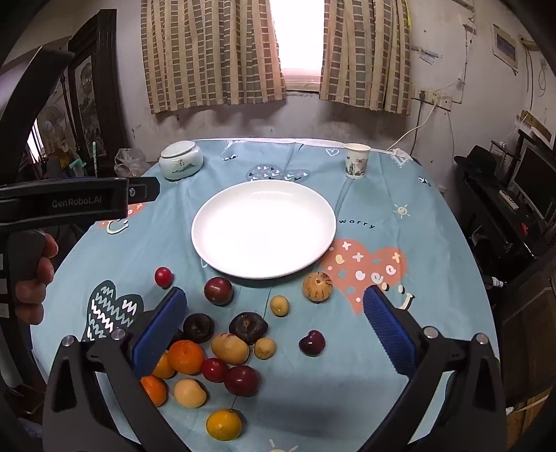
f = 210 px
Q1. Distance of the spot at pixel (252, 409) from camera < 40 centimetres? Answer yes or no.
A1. Yes.

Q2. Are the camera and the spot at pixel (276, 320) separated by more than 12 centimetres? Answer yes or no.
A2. Yes.

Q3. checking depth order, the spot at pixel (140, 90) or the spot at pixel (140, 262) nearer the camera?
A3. The spot at pixel (140, 262).

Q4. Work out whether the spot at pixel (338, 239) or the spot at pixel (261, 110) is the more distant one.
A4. The spot at pixel (261, 110).

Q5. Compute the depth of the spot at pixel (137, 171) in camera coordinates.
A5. 105.0 centimetres.

